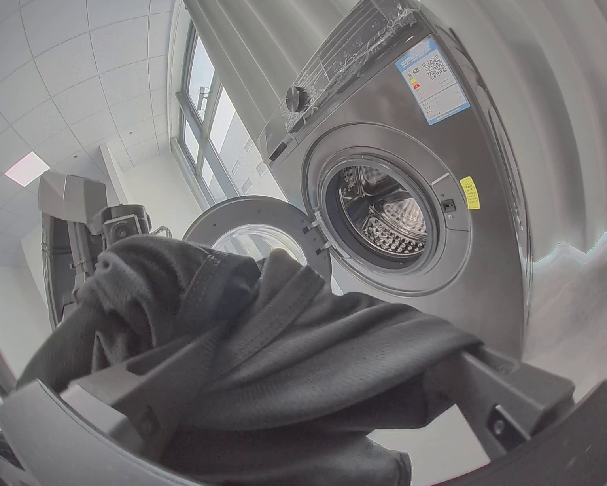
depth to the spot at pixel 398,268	50.5 cm.
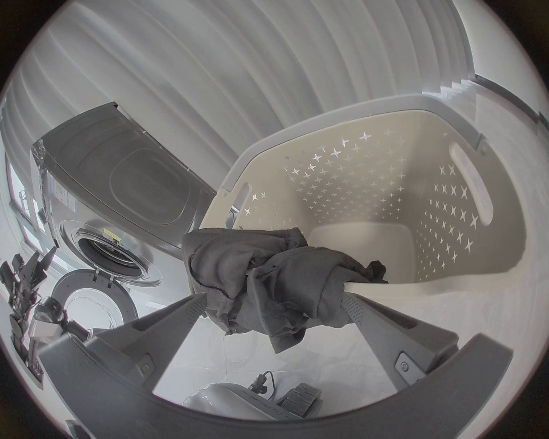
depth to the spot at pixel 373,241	38.3 cm.
